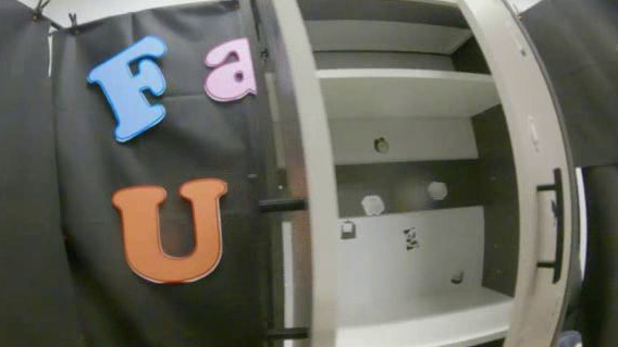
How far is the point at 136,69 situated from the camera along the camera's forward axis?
37.41 inches

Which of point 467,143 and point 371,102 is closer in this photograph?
point 371,102

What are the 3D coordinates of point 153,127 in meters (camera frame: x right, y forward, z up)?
(-0.446, 0.945, 0.163)

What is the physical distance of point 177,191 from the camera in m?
0.94

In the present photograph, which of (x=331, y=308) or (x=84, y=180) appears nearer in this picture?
(x=331, y=308)

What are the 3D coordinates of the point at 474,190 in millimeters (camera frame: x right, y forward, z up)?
(406, 766, -32)

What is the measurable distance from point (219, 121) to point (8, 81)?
61.9cm

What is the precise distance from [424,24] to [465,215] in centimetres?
46.2

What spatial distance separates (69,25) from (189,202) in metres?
0.85

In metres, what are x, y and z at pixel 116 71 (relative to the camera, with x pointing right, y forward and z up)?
(-0.567, 0.931, 0.387)

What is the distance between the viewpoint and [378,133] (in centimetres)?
74.7

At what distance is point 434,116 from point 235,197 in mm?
591

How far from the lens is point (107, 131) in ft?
3.02

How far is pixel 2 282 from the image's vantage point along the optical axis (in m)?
0.53

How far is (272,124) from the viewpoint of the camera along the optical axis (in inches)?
17.62

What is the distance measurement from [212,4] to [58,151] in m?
0.75

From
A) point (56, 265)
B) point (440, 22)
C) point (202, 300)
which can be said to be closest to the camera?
point (440, 22)

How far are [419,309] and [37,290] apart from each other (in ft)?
3.05

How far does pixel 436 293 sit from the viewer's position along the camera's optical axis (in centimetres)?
72.2

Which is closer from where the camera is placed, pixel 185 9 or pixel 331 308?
pixel 331 308

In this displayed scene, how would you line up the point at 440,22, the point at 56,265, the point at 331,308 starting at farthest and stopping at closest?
1. the point at 56,265
2. the point at 440,22
3. the point at 331,308

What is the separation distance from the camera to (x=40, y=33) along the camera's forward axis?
2.504ft

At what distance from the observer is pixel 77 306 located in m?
0.81
